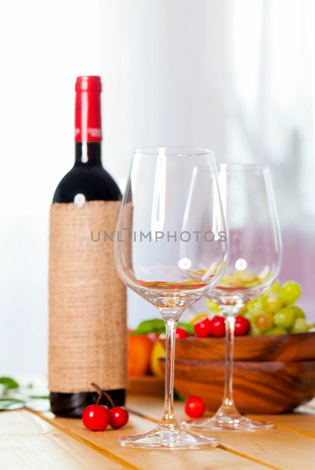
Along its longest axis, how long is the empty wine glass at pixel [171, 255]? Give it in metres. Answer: 0.229 metres
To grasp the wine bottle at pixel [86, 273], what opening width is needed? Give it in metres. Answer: 0.061 metres
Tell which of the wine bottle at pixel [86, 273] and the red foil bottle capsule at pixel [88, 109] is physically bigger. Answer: The wine bottle
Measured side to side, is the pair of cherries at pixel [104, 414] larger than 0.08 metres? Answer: No
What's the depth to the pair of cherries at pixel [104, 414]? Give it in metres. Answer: 0.778 metres
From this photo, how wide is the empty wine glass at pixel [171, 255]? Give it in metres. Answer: 0.085 metres
